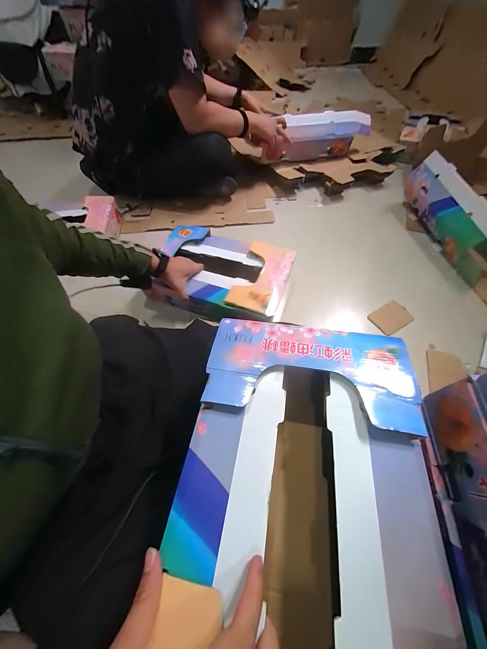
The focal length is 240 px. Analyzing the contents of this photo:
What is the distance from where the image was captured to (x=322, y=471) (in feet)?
1.035

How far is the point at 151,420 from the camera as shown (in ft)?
1.166

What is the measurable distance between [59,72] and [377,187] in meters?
1.476

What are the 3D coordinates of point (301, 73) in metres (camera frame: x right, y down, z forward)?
(0.421, -1.809, 1.702)

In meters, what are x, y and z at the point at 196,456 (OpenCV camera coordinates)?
(-0.050, 0.142, 0.252)

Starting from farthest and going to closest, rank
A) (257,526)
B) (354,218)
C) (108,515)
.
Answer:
(354,218) > (108,515) > (257,526)

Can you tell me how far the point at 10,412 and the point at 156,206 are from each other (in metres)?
0.973

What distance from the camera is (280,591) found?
249 mm

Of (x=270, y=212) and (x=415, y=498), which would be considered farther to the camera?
(x=270, y=212)

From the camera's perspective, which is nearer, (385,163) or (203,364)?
(203,364)

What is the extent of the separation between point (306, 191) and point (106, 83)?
0.789 m

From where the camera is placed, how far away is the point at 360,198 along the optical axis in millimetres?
1004

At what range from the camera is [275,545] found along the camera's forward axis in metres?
0.274

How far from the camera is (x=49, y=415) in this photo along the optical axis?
0.704ft

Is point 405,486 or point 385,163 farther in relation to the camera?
point 385,163

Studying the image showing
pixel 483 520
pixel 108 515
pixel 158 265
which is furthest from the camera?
pixel 158 265

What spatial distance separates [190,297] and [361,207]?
82.6 cm

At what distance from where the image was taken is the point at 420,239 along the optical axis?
872 mm

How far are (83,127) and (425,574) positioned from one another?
1.286 m

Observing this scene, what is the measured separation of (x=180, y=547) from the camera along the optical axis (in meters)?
0.212

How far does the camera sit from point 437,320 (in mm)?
748

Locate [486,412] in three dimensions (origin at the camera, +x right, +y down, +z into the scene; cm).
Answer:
(27.1, 9.8, 26.4)

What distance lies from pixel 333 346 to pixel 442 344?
2.090 feet
